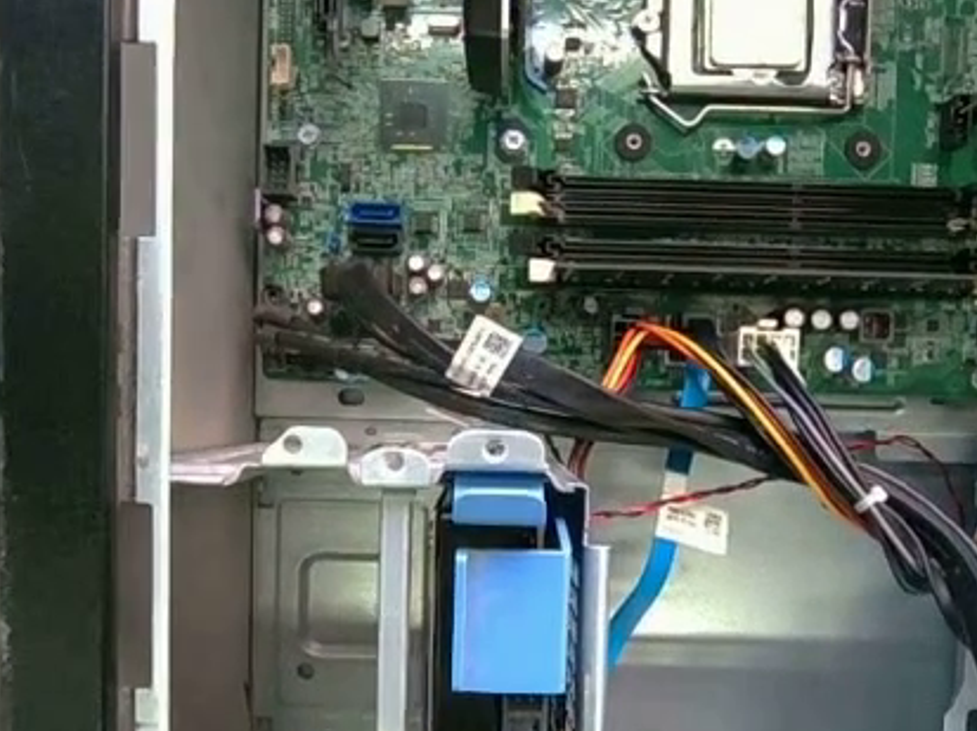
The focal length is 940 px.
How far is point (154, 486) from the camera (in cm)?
15.7
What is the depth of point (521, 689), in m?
0.170
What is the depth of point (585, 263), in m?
0.286
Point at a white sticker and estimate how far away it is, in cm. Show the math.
Location: (481, 360)
Opposite edges: (468, 388), (500, 324)
Size in pixels = √((500 - 468)² + (388 - 324)²) = 72 px
True size ≈ 1.9 cm
Distance from the camera = focal length × true size / size in pixels = 940 × 1.9 / 72 = 24.8 cm
